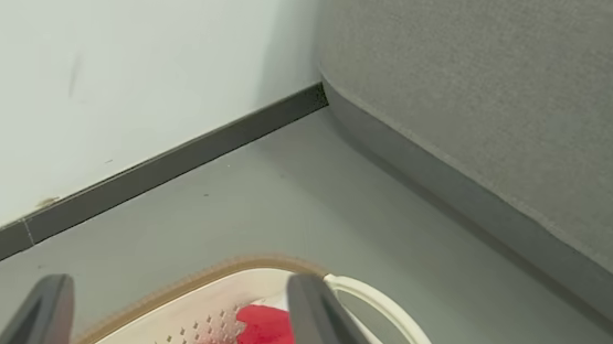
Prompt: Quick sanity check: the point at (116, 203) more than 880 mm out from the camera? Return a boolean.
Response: False

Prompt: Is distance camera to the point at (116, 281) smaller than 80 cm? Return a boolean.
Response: True

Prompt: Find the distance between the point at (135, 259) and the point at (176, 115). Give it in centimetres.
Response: 17.6 cm

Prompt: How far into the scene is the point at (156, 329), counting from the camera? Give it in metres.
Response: 0.374 m

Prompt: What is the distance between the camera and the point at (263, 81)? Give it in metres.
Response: 0.690 m

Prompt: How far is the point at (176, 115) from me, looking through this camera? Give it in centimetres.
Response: 61.9 cm

